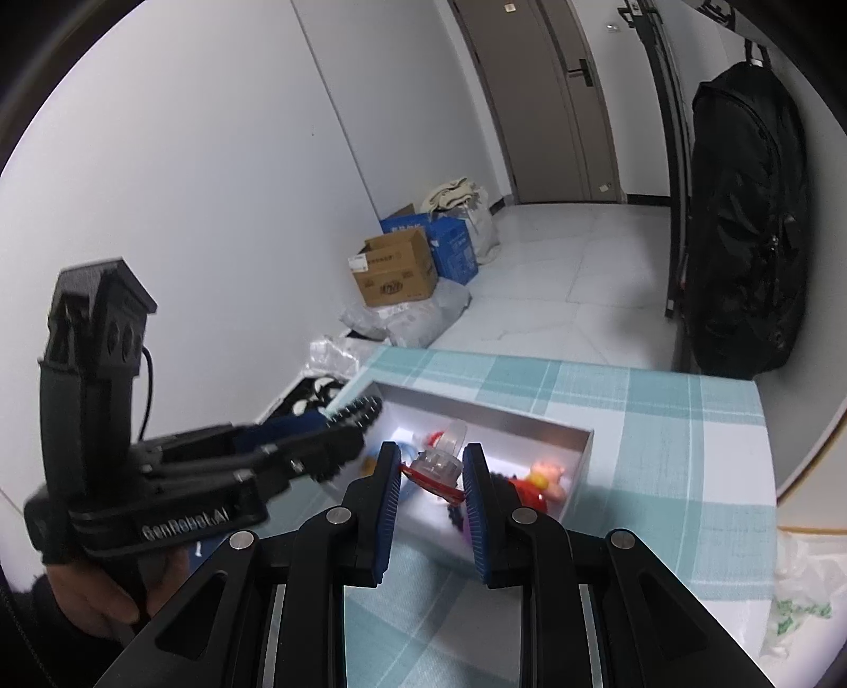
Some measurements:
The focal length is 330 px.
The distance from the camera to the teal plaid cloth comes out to 16.0 cm.
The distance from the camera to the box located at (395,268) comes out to 110.4 cm.
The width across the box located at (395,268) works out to 29.3 cm.
